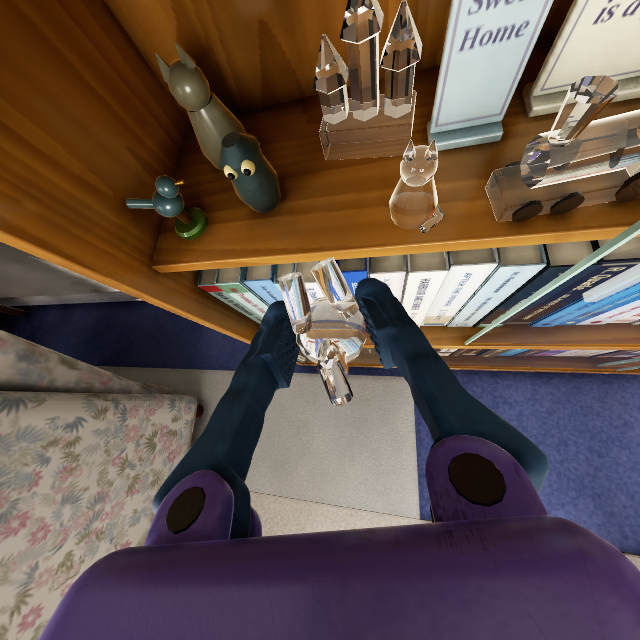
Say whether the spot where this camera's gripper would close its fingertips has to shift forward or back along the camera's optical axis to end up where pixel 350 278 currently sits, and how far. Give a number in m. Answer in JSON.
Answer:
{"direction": "forward", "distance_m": 0.134}

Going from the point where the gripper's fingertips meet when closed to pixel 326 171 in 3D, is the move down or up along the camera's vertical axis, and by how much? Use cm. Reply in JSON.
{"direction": "up", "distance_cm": 14.0}

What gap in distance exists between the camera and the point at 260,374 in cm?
10.0

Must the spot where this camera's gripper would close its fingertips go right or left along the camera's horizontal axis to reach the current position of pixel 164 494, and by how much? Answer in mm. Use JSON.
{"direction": "left", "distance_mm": 46}

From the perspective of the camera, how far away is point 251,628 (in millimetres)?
32

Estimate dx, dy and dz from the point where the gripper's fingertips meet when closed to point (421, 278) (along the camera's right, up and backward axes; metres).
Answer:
(0.100, 0.040, -0.122)

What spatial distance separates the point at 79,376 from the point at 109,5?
567 mm

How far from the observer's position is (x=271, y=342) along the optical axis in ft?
0.358

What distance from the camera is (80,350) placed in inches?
40.61

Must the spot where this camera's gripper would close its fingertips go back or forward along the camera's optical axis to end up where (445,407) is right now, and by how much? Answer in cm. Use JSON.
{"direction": "back", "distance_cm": 7.2}

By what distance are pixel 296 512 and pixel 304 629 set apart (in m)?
0.802

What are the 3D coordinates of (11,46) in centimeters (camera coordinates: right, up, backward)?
(-20.1, 17.8, -16.3)

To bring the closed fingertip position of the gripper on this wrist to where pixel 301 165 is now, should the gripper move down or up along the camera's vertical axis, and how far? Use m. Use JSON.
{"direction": "up", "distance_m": 0.152}

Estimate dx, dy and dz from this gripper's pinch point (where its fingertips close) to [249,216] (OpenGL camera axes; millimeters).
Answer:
(-74, 99, -112)

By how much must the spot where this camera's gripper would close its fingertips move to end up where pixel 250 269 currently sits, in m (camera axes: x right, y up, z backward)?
(-0.090, 0.059, -0.171)

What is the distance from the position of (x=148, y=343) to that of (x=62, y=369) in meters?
0.512

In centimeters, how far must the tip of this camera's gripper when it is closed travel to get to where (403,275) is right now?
15.8

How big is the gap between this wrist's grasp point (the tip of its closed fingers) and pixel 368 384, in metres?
0.635

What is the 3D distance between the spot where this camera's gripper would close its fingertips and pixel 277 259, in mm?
116

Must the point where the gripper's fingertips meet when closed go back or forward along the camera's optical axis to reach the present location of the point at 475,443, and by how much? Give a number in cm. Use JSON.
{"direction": "back", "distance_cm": 8.3}
